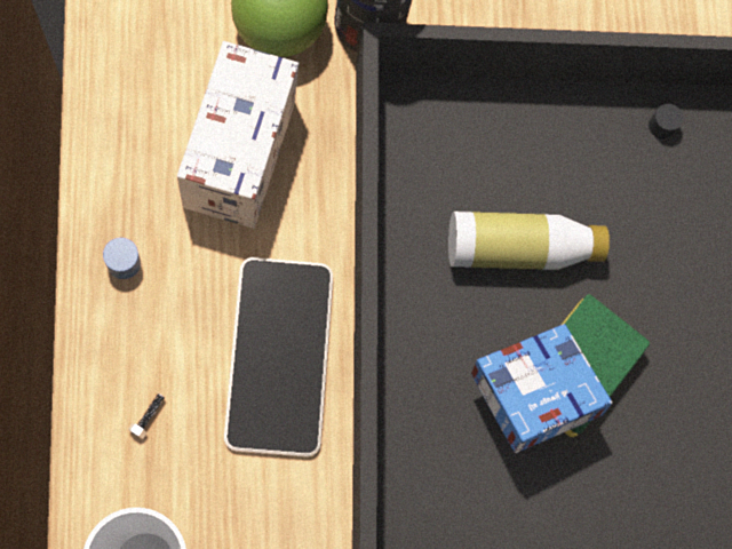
How far does the phone @ <279, 357> lie from the point of view of this shot? Answer in meters.
Answer: 0.977 m
What depth does the camera see the cylinder @ <121, 257> at? Answer in meters.
Answer: 0.967 m
What is the distance between the phone @ <279, 357> and the bolt @ <146, 418>, measured point to point? Answer in meters.
Answer: 0.118 m
I'm checking: the box @ <238, 134> further than 0.5 m from the camera? (Y/N)
Answer: Y
Q: distance between the box @ <238, 134> and pixel <476, 304>? Answer in meters.
Answer: 0.245 m
Depth of the bolt @ <146, 418> from the viewer? Answer in meters.
Answer: 0.954 m
